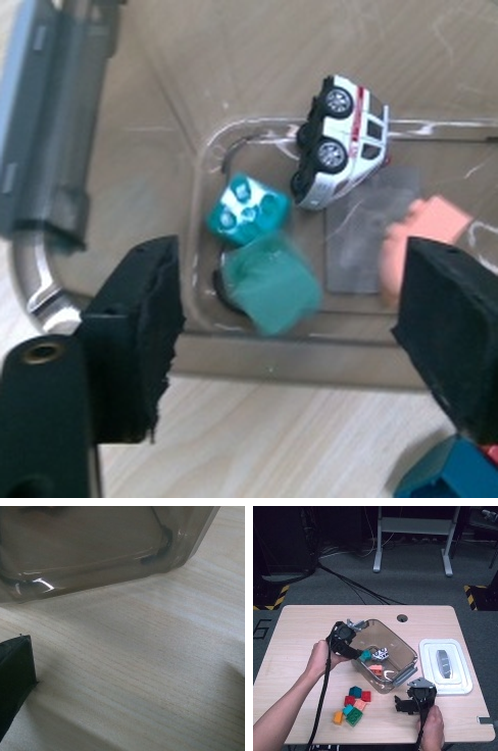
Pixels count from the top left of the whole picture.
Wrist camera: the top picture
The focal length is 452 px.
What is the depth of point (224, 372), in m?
0.105
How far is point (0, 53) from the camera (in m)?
0.299
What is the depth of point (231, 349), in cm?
10.5
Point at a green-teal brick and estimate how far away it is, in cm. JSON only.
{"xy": [269, 284], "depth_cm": 21.4}
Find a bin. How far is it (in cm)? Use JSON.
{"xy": [125, 62], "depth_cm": 16.4}
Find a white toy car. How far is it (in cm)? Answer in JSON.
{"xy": [340, 142], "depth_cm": 20.8}
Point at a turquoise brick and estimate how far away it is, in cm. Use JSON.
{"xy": [250, 208], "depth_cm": 23.0}
